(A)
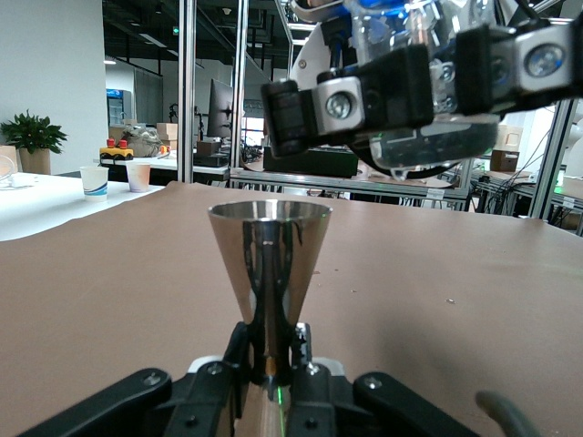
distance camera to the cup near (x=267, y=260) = 5 inches.
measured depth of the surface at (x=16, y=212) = 29 inches.
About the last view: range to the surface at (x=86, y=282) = 17 inches.
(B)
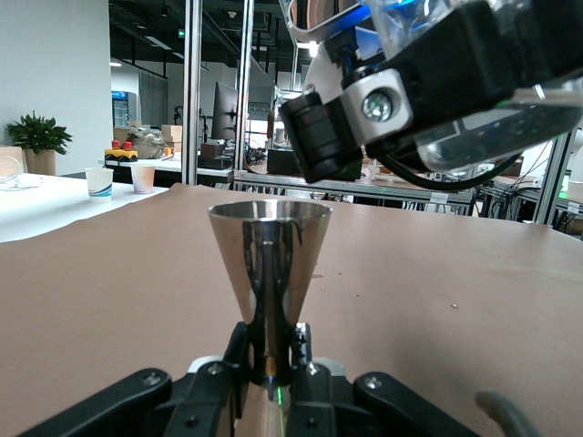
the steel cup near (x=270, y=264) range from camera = 5 inches.
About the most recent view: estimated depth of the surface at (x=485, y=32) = 6 inches.
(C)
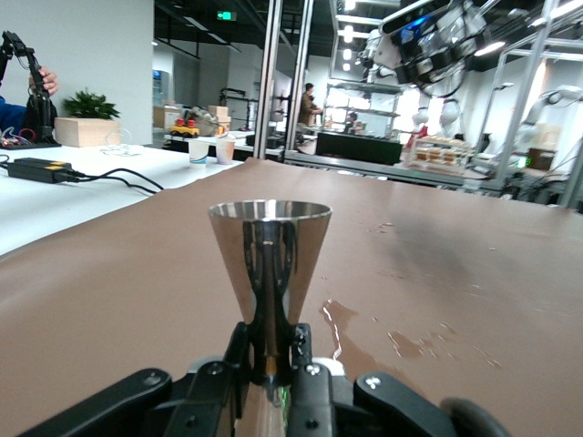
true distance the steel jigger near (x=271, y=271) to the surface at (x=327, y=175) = 47 inches.
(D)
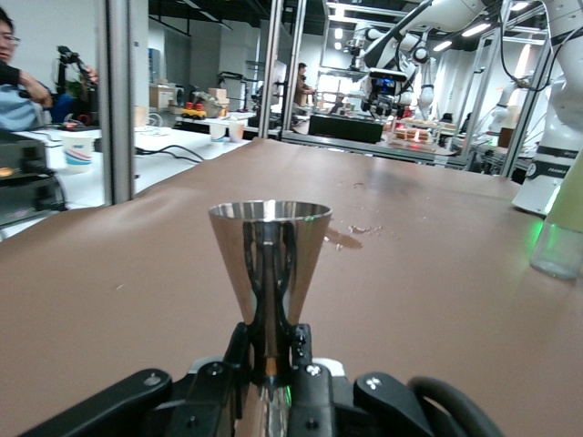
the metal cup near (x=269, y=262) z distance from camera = 4 inches.
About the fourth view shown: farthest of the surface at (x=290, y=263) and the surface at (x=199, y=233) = The surface at (x=199, y=233).
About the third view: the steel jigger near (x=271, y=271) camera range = 5 inches.
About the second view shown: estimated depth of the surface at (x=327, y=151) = 7 inches.
